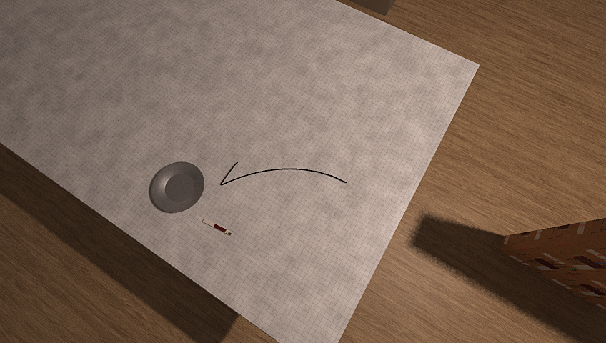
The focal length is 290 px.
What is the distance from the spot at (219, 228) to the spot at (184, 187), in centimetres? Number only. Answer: 18.3
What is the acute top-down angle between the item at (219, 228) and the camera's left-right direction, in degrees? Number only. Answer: 25
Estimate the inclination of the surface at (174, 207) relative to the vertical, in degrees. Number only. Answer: 70
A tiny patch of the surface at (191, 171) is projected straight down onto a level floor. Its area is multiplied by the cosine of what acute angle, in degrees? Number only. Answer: 21
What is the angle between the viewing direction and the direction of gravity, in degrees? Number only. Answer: 19
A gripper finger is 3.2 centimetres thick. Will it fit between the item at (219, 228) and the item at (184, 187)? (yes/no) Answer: yes
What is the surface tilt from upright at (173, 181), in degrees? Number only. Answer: 89
